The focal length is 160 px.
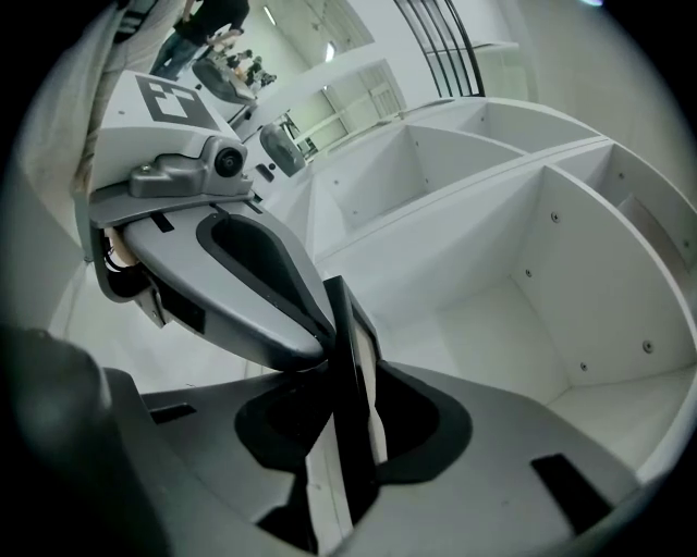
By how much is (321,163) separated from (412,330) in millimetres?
581

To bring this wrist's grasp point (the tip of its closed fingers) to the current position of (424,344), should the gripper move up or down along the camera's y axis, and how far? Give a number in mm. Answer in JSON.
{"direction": "down", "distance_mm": 80}

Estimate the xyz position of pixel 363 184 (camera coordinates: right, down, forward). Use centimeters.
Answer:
(3.8, -34.4, 54.6)

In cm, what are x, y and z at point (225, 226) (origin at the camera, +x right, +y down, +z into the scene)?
(-7.4, -3.1, 8.1)

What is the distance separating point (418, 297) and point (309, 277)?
23.4 centimetres

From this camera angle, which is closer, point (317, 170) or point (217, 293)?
point (217, 293)

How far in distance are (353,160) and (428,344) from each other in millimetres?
579

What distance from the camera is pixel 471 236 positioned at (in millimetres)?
188

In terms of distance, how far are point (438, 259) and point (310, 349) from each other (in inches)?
8.21

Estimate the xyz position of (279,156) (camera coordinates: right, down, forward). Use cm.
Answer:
(-59.1, -100.0, 108.5)

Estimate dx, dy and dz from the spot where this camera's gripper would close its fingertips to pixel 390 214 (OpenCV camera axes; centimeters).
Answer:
(5.0, -12.7, 7.1)

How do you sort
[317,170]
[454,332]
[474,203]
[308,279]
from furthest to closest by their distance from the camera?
[317,170]
[454,332]
[474,203]
[308,279]

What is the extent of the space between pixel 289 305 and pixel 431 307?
0.314 metres

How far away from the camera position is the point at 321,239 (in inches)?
10.85

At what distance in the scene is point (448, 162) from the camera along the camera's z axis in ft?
1.099

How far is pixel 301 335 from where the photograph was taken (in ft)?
0.206

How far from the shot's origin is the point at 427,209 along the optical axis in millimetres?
161

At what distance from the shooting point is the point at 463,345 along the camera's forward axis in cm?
27.4

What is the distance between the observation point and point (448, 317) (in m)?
0.315

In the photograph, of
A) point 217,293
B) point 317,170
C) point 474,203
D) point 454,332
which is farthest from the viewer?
point 317,170

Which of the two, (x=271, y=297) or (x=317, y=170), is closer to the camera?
(x=271, y=297)

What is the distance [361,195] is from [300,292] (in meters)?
0.596

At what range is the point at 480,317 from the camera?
0.282 meters

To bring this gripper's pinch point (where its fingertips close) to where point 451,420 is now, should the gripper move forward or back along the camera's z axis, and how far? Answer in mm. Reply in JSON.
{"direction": "back", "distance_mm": 66}

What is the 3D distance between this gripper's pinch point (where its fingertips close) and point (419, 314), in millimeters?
268

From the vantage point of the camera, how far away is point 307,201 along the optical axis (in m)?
0.556

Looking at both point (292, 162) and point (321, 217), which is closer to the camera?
point (321, 217)
